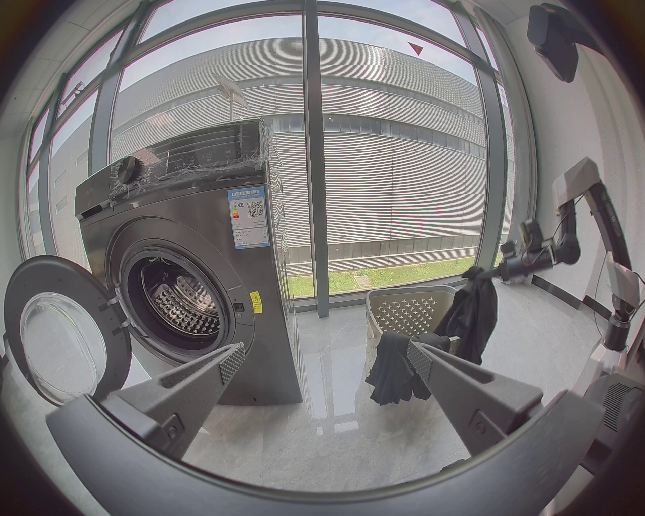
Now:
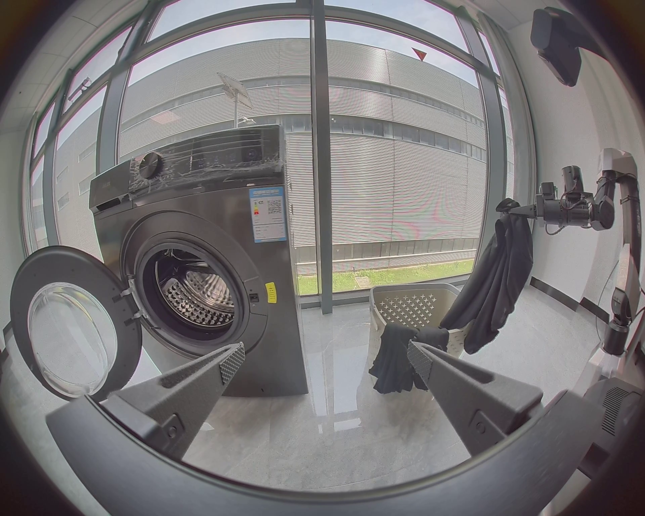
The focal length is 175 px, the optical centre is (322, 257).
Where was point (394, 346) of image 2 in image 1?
[391, 356]
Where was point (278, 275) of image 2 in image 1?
[263, 283]
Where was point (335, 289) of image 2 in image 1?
[332, 290]
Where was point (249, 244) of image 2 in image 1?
[230, 250]
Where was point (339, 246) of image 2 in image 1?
[338, 246]
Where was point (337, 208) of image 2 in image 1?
[334, 207]
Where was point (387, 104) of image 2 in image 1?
[384, 102]
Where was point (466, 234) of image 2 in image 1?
[465, 232]
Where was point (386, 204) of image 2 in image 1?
[383, 202]
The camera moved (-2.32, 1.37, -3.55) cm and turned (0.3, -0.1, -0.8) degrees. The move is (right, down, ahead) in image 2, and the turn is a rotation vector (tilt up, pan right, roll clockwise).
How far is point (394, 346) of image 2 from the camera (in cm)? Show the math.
In image 1: (391, 356)
Lens distortion: too large to triangulate
Depth by eye ≈ 41.6 cm
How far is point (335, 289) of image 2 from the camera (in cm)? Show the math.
In image 1: (332, 290)
Lens distortion: small
Corrected for the turn = (332, 290) rotated by (-0.3, 0.1, 0.8) degrees = (332, 291)
Parallax in x = 332 - 335 = -3 px, too small to triangulate
Depth by eye ≈ 118.5 cm
